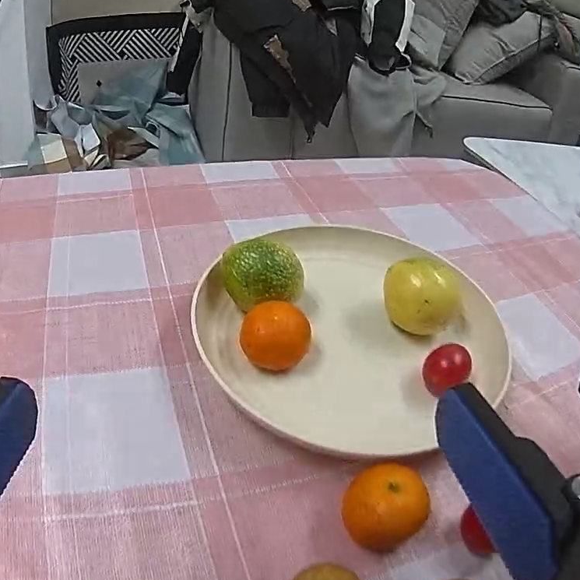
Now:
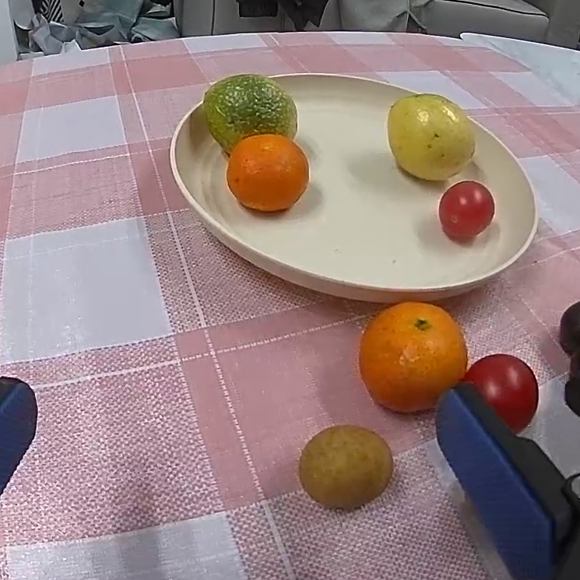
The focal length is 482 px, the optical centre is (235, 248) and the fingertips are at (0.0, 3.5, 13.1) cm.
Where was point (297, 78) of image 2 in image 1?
[306, 229]
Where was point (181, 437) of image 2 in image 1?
[196, 563]
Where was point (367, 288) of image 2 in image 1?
[352, 453]
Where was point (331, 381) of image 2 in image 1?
[319, 525]
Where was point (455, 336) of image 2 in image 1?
[421, 496]
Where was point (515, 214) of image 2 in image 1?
[491, 367]
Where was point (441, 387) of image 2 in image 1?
[404, 534]
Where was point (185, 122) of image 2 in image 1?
[204, 280]
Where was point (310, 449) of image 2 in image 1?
[298, 578]
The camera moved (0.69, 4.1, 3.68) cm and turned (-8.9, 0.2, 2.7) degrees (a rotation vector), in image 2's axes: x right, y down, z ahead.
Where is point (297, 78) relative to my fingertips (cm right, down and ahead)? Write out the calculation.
Same point in image 1: (306, 229)
Lens distortion: too large to triangulate
Estimated depth ≈ 29.1 cm
Right of the camera ≈ 3.9 cm
Down from the camera ≈ -10.8 cm
Offset = (right, down, depth) - fingertips = (3.9, -10.8, 29.1) - (0.0, 3.5, 13.1) = (3.9, -14.3, 16.0) cm
Is that point where the fingertips would close? no
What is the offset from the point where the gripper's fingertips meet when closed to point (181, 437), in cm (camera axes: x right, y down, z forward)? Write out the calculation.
Same point in image 1: (196, 563)
Lens distortion: too large to triangulate
Estimated depth ≈ 14.5 cm
Right of the camera ≈ -1.7 cm
Down from the camera ≈ 6.0 cm
Offset = (right, down, depth) - fingertips = (-1.7, 6.0, 14.5) - (0.0, 3.5, 13.1) = (-1.7, 2.5, 1.4) cm
Is that point where the fingertips would close? no
